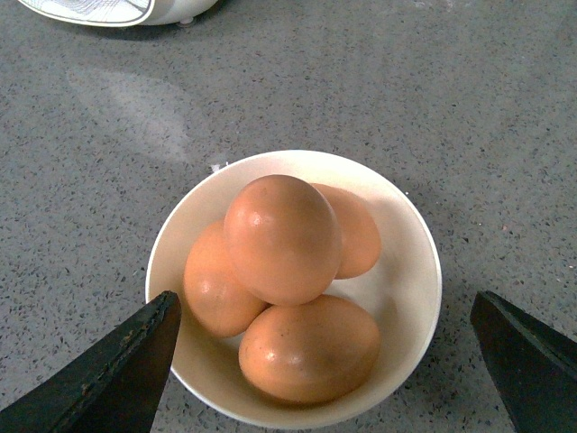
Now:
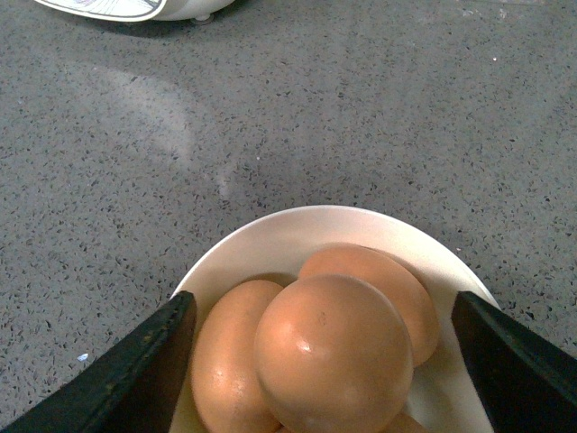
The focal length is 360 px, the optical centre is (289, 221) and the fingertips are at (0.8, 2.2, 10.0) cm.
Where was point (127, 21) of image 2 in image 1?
[121, 26]
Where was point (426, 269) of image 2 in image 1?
[371, 198]
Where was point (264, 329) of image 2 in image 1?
[227, 219]
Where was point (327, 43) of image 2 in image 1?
[295, 36]
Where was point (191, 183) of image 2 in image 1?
[181, 155]
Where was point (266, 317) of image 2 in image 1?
[228, 210]
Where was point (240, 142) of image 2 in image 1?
[222, 121]
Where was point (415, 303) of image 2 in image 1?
[357, 218]
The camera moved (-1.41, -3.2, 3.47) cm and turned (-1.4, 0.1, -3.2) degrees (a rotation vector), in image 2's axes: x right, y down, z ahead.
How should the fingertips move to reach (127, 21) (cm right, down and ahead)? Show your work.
In image 1: (121, 26)
Lens distortion: small
With the camera's turn undone = (121, 26) rotated by (1.4, -0.1, 3.2) degrees = (129, 5)
Parallax in y = 5 - 21 = -16 px
Pixels from centre = 5 - 221 = -216 px
Depth = (focal length × move down - pixels from centre × move ahead) / parallax = (360 × (-3.2) - (-216) × 3.47) / (-16) = (-1152 - (-749.52)) / (-16) = -402.48 / (-16) = 25.2 cm
Right of the camera ≈ -11.5 cm
Down from the camera ≈ -14.2 cm
Offset = (right, down, depth) - fingertips = (-11.5, -14.2, 25.2) - (0.8, 2.2, 10.0) = (-12.3, -16.4, 15.2) cm
Between the fingers? no
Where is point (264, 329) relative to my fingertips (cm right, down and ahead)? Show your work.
In image 1: (227, 219)
Lens distortion: small
With the camera's turn undone = (227, 219) rotated by (1.4, -0.1, 3.2) degrees = (227, 207)
Parallax in y = 207 - 329 = -122 px
Pixels from centre = 207 - 221 = -14 px
Depth = (focal length × move down - pixels from centre × move ahead) / parallax = (360 × (-3.2) - (-14) × 3.47) / (-122) = (-1152 - (-48.58)) / (-122) = -1103.42 / (-122) = 9.0 cm
Right of the camera = (x - centre x) × depth / focal length = (264 - 289) × 9.0 / 360 = -0.6 cm
Down from the camera = (y - centre y) × depth / focal length = (329 - 221) × 9.0 / 360 = 2.7 cm
Offset = (right, down, depth) - fingertips = (-0.6, 2.7, 9.0) - (0.8, 2.2, 10.0) = (-1.4, 0.5, -1.0) cm
Between the fingers? yes
